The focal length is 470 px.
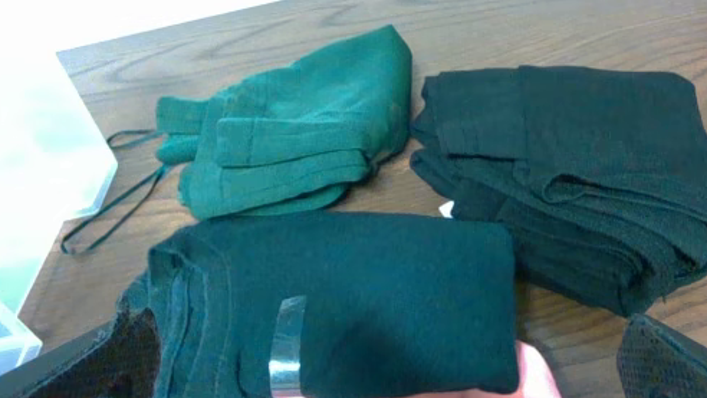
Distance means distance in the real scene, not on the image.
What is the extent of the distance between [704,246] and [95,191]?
39.1 cm

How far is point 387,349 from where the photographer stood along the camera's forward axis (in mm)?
174

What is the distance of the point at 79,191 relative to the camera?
0.369 meters

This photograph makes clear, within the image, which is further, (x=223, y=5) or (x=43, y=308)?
(x=223, y=5)

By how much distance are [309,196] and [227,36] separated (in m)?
0.316

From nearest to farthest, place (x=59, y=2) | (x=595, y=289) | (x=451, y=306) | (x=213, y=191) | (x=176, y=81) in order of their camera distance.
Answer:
(x=451, y=306), (x=595, y=289), (x=213, y=191), (x=176, y=81), (x=59, y=2)

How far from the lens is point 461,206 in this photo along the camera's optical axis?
24.5 cm

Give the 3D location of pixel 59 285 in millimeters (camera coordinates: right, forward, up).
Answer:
(-191, 320, -56)

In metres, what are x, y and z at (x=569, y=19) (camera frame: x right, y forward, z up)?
(0.202, 0.413, 0.168)

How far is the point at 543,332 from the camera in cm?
22.7

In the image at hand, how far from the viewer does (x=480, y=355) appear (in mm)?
166

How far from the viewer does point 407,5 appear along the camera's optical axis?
1.623 ft

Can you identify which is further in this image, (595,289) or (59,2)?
(59,2)

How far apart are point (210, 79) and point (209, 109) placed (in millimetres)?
152

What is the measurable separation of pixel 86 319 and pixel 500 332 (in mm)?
250

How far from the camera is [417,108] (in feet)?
1.212

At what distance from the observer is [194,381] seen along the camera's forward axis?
196 mm

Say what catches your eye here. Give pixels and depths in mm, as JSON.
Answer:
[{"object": "dark teal folded garment", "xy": [349, 298], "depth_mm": 192}]
